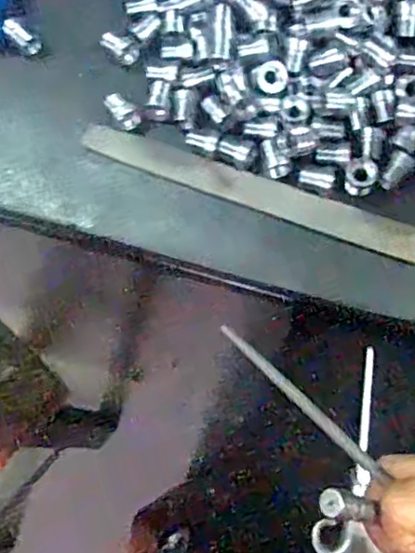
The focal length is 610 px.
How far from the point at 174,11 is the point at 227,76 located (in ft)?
0.247

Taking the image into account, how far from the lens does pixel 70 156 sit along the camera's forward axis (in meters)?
0.448

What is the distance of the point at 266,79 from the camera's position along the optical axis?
0.411m

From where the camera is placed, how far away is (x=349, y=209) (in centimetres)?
40.5

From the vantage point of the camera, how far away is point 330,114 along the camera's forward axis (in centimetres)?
41.1

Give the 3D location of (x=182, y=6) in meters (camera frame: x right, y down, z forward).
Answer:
(-0.018, -0.203, 0.446)

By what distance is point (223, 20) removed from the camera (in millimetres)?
427

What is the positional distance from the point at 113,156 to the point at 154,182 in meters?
0.034

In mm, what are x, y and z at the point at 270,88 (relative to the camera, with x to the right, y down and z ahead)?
(44, -131, 412)

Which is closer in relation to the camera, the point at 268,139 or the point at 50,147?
the point at 268,139

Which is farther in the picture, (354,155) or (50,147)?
(50,147)

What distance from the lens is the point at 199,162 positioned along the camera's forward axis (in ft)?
1.429

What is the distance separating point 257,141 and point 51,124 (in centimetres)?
15.9

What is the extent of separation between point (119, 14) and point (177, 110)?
0.107 meters

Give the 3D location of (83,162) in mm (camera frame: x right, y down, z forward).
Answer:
(-89, -83, 445)

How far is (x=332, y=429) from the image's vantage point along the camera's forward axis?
0.979 feet

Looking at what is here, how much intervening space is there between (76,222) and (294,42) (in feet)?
0.651

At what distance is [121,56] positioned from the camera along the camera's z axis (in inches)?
17.79

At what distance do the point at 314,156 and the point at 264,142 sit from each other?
35 mm

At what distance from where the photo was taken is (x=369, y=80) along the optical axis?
0.411 m
